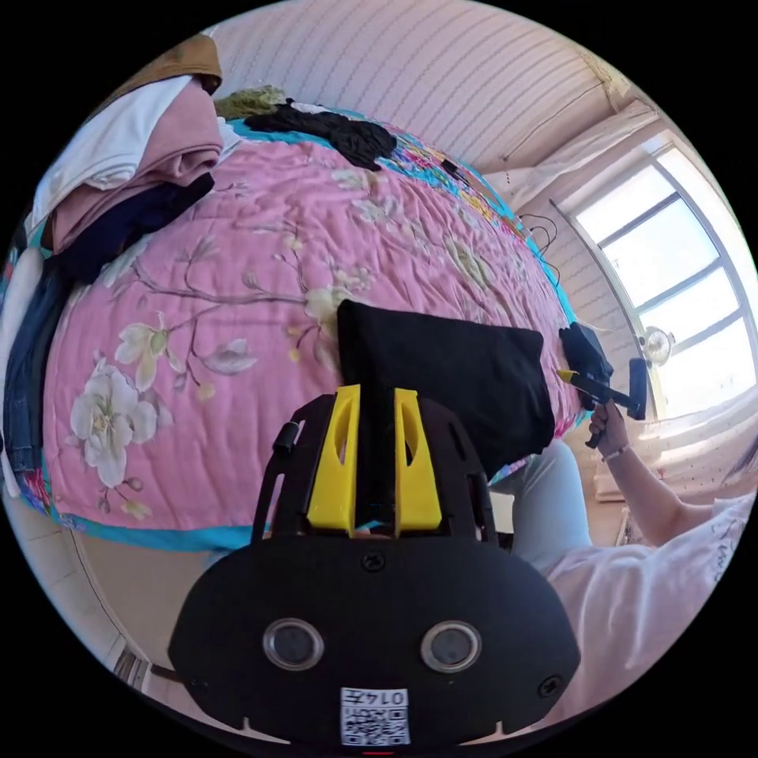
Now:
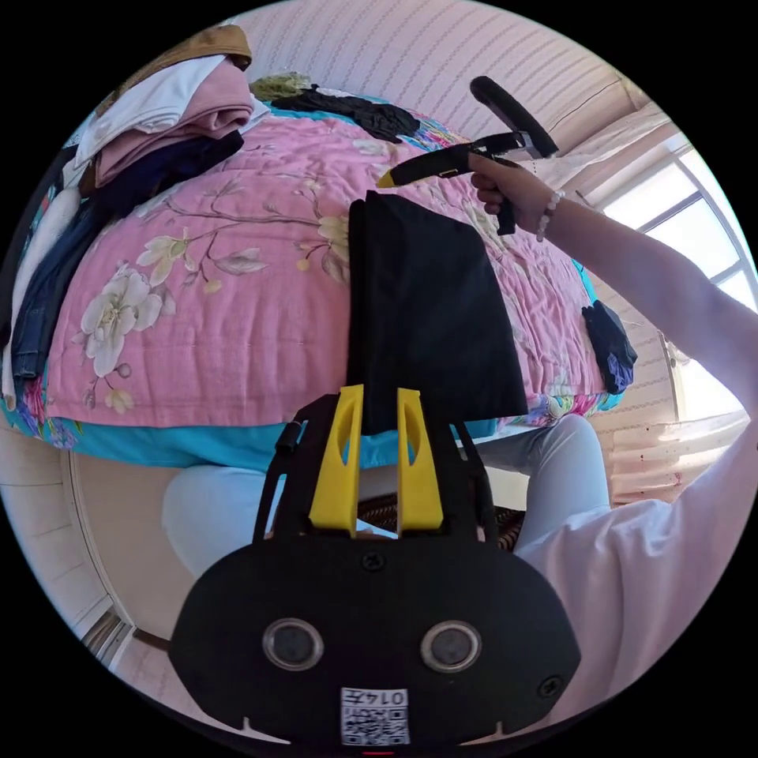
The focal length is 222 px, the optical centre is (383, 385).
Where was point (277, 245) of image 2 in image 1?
[265, 333]
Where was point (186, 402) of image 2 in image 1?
[207, 510]
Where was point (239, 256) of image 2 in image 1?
[227, 350]
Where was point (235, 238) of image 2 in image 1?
[219, 327]
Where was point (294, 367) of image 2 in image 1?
hidden
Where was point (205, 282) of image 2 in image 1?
[197, 386]
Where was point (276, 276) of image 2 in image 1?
[271, 374]
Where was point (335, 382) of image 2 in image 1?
hidden
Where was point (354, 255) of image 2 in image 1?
[347, 338]
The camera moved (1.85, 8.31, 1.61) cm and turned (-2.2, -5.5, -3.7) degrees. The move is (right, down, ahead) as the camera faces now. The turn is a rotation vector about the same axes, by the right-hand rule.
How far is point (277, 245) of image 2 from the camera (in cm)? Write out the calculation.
In image 1: (265, 333)
Lens distortion: too large to triangulate
Depth ≈ 19.6 cm
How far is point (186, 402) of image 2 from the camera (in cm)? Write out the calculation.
In image 1: (207, 510)
Lens distortion: too large to triangulate
Depth ≈ 14.9 cm
